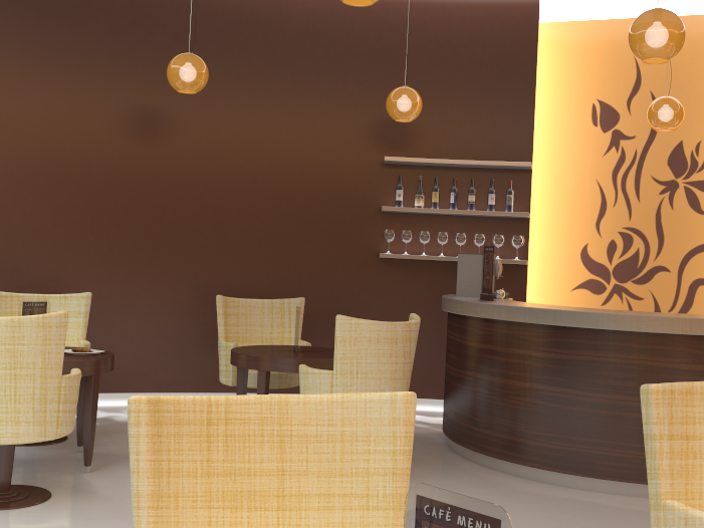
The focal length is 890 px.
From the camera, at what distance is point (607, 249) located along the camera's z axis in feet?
27.9

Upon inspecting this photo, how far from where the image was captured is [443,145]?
26.7ft

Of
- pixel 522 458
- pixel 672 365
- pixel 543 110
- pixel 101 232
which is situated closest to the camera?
pixel 672 365

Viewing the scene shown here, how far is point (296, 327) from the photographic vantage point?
6327mm

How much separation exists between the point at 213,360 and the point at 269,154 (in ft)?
6.29

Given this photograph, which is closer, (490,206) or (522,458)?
(522,458)

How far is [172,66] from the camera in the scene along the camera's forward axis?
6359mm

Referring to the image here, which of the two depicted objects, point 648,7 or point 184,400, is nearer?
point 184,400

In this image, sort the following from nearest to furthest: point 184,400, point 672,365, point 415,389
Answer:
point 184,400 → point 672,365 → point 415,389

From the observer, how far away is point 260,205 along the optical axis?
805cm

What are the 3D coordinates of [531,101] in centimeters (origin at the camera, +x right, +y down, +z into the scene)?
(164, -148, 803)

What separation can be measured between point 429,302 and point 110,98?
10.9ft

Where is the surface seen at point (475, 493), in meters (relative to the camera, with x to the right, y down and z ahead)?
(0.73, 1.36, 5.28)

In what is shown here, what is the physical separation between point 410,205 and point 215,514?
6.10m

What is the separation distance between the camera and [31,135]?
744 centimetres

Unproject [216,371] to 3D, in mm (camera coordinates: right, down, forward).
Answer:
(-1203, 958, 7986)

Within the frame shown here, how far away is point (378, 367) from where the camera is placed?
5.33 m

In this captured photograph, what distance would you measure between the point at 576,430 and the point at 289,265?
3.45m

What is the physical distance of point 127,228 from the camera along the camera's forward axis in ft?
25.4

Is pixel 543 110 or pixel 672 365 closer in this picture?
pixel 672 365

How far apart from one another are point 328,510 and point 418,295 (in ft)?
19.3

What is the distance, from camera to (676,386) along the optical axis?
2.98m

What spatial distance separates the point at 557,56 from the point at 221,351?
449 cm
